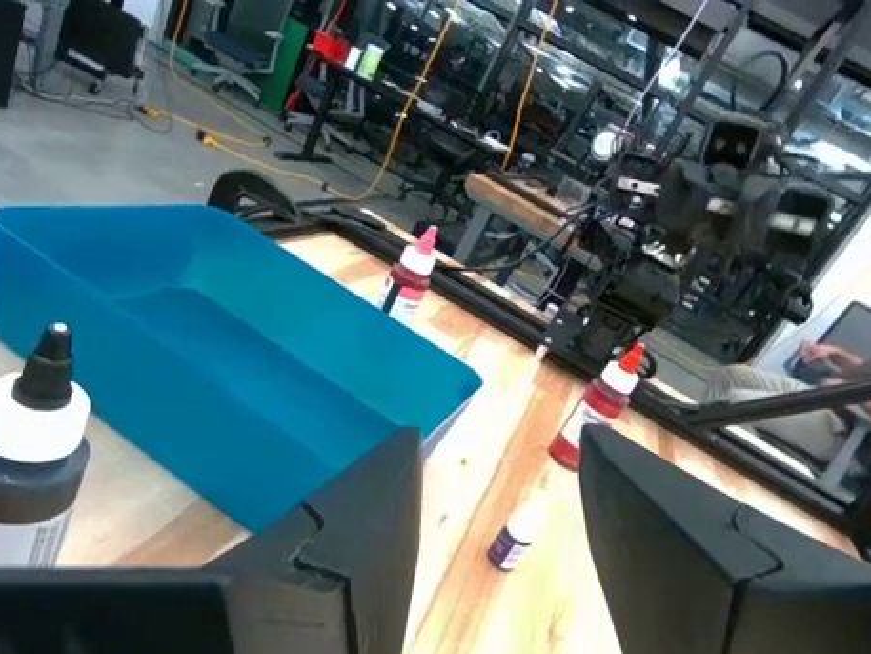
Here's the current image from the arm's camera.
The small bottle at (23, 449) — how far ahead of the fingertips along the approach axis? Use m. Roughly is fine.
About 0.06 m, forward only.
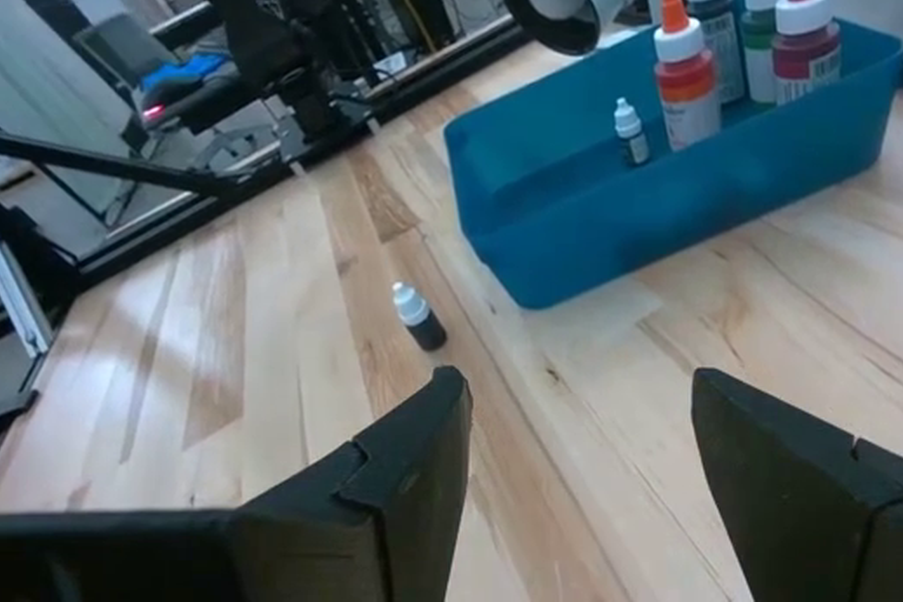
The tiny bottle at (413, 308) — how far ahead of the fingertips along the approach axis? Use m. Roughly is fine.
About 0.22 m, forward only.
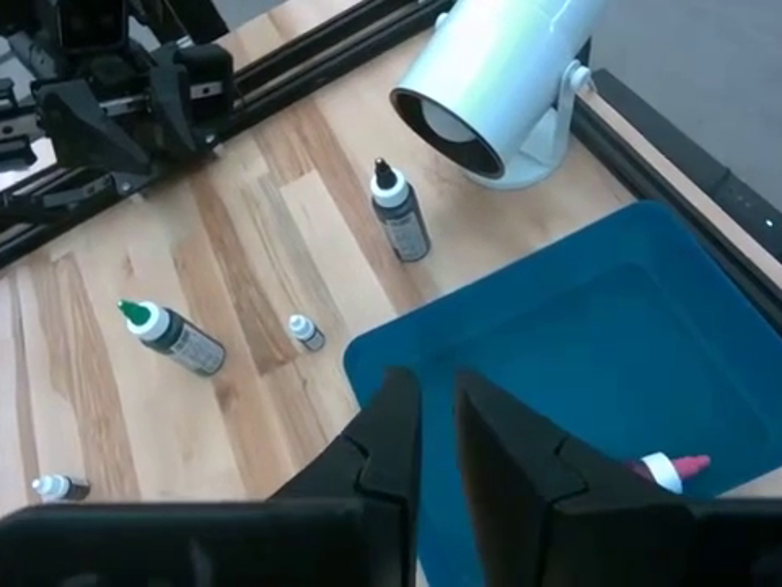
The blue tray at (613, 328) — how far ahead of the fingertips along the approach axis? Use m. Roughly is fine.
About 0.28 m, forward only.
